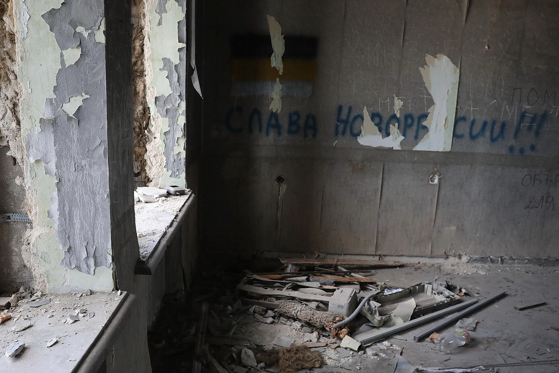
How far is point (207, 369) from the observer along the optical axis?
281 centimetres

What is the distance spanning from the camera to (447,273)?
15.7ft

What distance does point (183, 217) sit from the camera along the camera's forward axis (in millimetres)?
2898

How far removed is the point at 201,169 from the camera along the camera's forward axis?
15.3 feet

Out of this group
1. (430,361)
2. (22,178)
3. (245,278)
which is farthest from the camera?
(245,278)

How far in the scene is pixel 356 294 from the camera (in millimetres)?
3771

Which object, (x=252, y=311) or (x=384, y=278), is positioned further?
(x=384, y=278)

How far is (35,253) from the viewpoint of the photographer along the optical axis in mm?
1574

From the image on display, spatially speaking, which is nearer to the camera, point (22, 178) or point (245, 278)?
point (22, 178)

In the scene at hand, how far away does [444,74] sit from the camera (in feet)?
15.1

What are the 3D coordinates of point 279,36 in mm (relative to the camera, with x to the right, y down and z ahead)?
(2, -1555, 4422)

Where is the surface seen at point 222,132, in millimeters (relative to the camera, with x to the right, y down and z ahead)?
(-623, -582, 4613)

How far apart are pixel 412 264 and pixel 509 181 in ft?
4.82

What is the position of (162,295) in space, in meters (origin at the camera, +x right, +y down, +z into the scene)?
(-0.93, 0.86, 3.37)

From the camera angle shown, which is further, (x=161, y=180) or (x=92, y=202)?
(x=161, y=180)

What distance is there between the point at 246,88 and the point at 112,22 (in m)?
3.01

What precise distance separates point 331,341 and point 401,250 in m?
2.03

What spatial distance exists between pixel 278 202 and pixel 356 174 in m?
0.93

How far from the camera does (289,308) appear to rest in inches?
141

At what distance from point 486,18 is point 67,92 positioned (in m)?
4.47

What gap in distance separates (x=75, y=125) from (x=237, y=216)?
3389 mm

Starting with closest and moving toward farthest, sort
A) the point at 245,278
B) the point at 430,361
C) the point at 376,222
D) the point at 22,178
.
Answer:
the point at 22,178 → the point at 430,361 → the point at 245,278 → the point at 376,222

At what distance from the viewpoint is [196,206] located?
439cm
